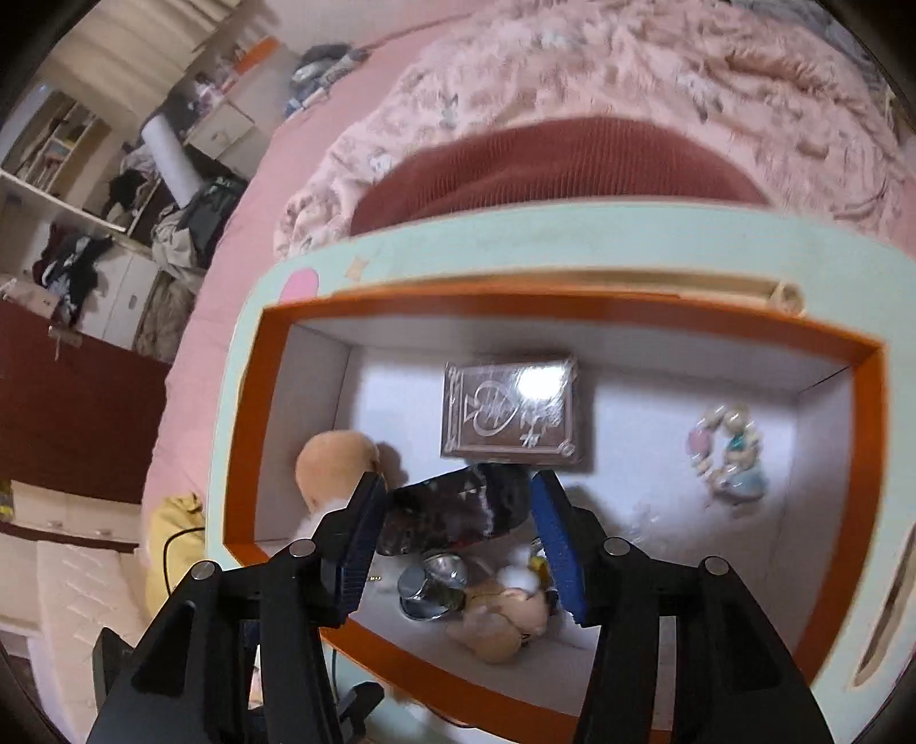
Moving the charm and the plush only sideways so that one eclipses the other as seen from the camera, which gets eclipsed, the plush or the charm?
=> The plush.
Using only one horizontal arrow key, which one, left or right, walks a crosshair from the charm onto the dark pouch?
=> Left.
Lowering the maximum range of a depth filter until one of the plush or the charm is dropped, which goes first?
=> The plush.
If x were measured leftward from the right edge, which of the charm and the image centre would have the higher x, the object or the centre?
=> The centre.
